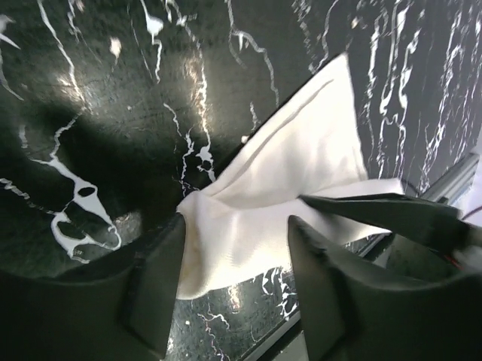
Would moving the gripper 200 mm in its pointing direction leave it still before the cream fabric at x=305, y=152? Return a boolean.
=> false
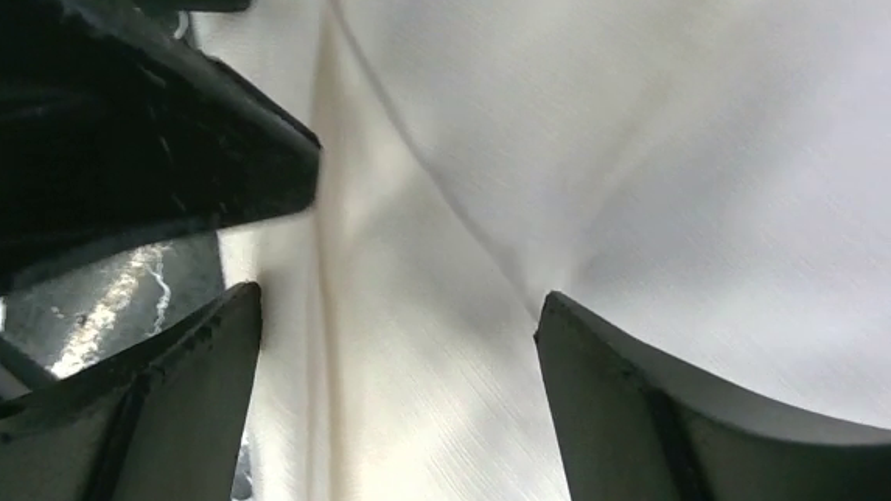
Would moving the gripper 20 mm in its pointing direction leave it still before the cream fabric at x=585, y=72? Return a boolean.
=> true
